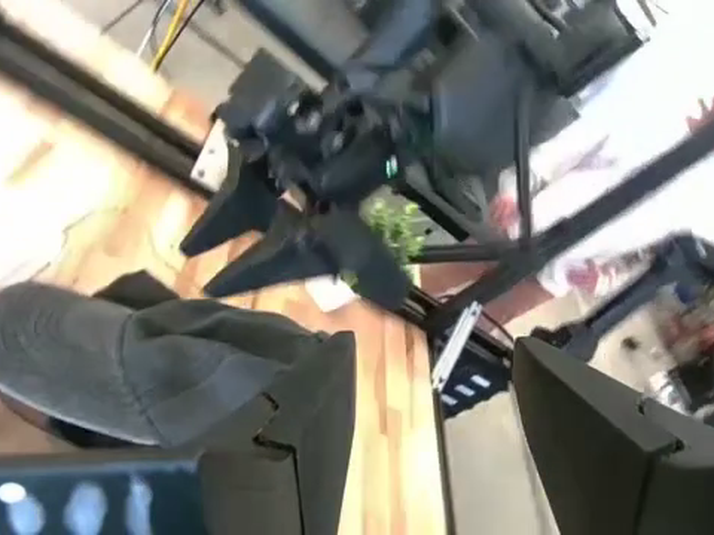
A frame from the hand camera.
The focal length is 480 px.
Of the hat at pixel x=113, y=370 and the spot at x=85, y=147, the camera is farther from the spot at x=85, y=147.
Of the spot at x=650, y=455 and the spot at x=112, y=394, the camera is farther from the spot at x=112, y=394.
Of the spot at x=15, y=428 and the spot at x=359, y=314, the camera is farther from the spot at x=359, y=314.
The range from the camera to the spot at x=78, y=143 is 55 centimeters.
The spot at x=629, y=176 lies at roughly 60 centimeters from the camera.
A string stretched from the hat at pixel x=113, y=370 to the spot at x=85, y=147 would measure 35 centimeters.
